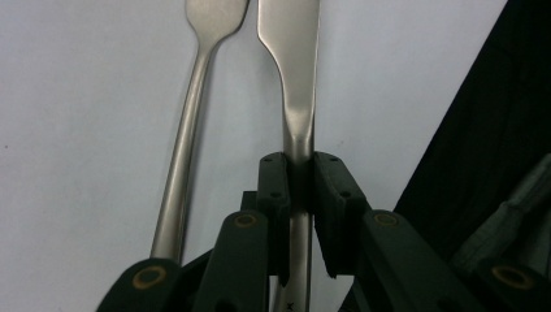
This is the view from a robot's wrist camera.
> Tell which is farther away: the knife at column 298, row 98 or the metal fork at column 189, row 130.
metal fork
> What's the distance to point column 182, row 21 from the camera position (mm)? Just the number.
110
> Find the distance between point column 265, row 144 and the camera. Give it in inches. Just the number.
4.6
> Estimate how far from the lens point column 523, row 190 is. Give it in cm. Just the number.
17.9
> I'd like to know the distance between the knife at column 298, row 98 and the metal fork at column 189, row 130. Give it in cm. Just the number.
5.0
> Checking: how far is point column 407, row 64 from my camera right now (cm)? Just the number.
11.9
